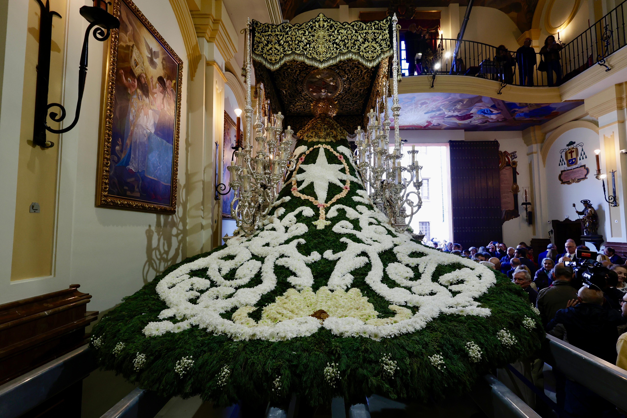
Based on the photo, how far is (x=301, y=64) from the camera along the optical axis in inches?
133

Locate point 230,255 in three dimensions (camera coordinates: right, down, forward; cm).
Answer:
(-62, 34, 228)

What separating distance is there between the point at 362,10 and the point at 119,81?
1059cm

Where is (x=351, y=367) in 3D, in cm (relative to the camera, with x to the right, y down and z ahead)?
(15, 63, 123)

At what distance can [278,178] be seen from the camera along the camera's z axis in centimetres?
302

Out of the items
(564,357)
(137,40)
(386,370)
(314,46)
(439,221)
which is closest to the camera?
(386,370)

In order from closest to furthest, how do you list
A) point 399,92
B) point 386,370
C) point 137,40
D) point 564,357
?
1. point 386,370
2. point 564,357
3. point 137,40
4. point 399,92

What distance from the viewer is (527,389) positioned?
1979 mm

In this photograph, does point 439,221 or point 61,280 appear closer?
point 61,280

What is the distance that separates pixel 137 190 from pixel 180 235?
3.31ft

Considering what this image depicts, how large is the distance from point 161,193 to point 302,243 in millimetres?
1489

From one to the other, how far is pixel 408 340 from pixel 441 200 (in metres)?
12.0

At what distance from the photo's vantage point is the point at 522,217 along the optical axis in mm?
10930

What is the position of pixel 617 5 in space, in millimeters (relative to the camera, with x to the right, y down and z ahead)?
(7585, -5094, 7645)

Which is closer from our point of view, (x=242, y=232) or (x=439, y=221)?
(x=242, y=232)

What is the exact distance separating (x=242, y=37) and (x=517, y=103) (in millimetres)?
8125

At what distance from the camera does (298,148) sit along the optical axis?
3.64 metres

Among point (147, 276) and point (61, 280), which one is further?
point (147, 276)

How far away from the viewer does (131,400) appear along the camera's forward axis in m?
1.22

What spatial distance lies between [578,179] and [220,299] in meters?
11.2

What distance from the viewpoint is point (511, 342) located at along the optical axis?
1425mm

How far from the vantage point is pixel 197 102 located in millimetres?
3697

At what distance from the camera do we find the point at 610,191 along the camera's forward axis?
25.0ft
